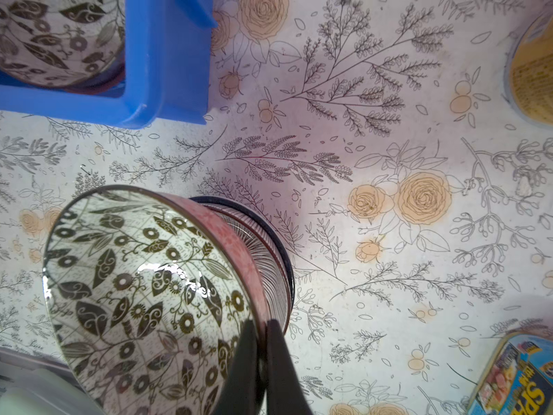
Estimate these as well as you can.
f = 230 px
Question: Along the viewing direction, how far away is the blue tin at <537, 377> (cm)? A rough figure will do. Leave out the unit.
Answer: 17

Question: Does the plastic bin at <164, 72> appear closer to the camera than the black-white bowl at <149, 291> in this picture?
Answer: yes

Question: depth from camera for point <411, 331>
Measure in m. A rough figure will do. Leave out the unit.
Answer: 0.21

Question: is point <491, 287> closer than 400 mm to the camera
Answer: yes

